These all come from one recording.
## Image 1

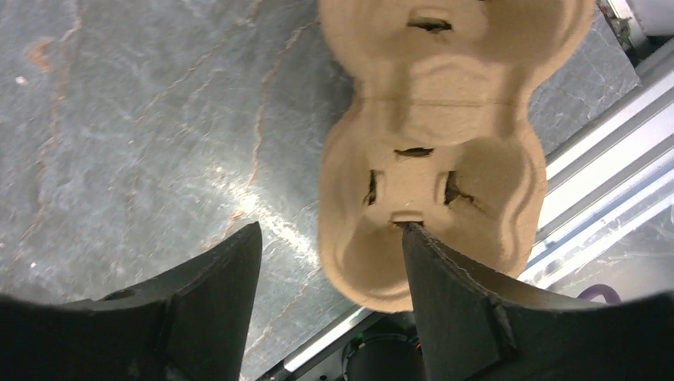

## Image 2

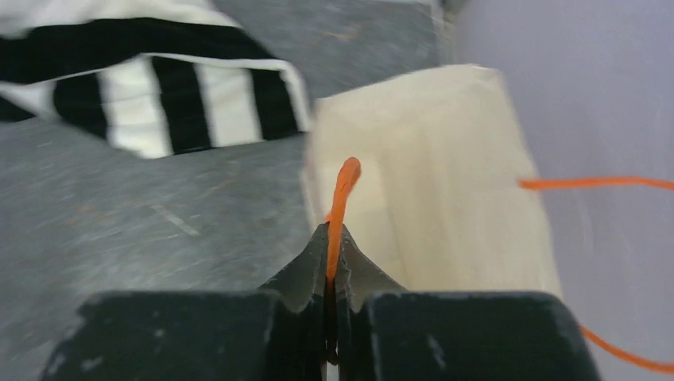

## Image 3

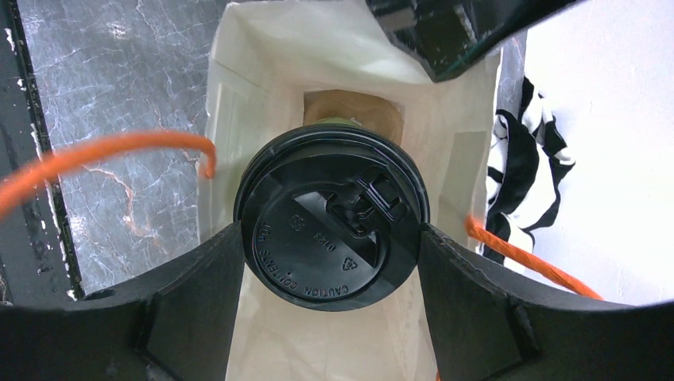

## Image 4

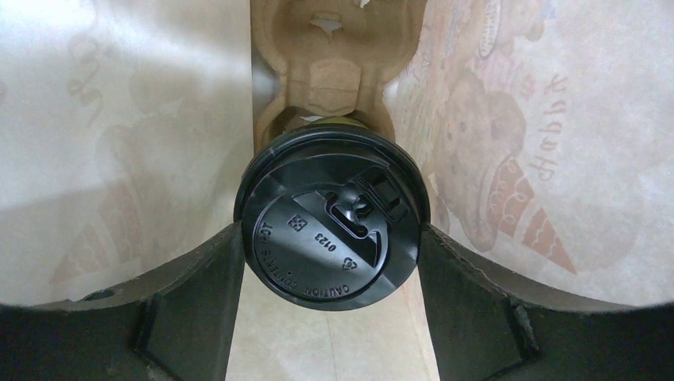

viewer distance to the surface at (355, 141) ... 0.138 meters
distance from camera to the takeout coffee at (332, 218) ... 0.139 meters
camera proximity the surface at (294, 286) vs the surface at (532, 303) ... the surface at (532, 303)
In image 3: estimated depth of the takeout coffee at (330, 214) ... 0.144 meters
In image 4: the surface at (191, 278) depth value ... 0.088 meters
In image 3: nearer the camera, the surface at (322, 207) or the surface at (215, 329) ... the surface at (215, 329)
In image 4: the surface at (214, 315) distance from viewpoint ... 0.105 meters
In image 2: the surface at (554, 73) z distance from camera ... 0.357 meters
